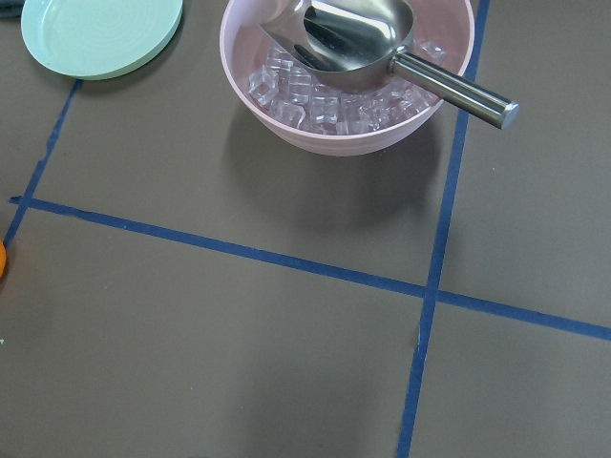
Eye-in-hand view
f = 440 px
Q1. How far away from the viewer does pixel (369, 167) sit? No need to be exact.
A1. Around 41 centimetres.

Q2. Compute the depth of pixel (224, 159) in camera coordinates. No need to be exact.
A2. Around 43 centimetres.

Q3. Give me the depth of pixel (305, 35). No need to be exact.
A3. Around 35 centimetres.

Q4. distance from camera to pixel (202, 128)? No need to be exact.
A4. Around 44 centimetres.

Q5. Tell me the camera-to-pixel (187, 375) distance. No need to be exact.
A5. Around 38 centimetres.

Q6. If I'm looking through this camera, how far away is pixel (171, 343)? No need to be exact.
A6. Around 39 centimetres.

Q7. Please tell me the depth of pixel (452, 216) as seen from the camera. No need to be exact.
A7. Around 39 centimetres.

